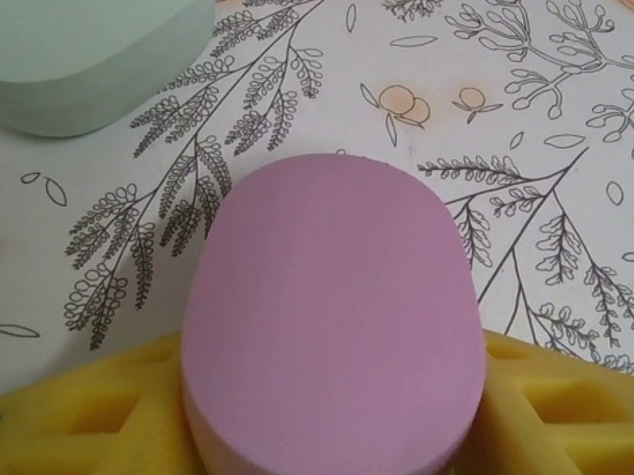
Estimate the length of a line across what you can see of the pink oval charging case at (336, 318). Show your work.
Actual size ≈ 3.9 cm
Opposite edges: (185, 318), (479, 318)
Apparent size = 479 − 185 = 294 px
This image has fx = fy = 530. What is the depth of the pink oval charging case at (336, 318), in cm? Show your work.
Depth = focal length × actual size ÷ apparent size = 530 × 3.9 ÷ 294 = 7.0 cm
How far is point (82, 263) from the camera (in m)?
0.104
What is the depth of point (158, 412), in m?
0.063
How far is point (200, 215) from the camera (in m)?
0.112
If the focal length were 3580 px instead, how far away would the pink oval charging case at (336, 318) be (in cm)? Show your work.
Depth = focal length × actual size ÷ apparent size = 3580 × 3.9 ÷ 294 = 47.5 cm
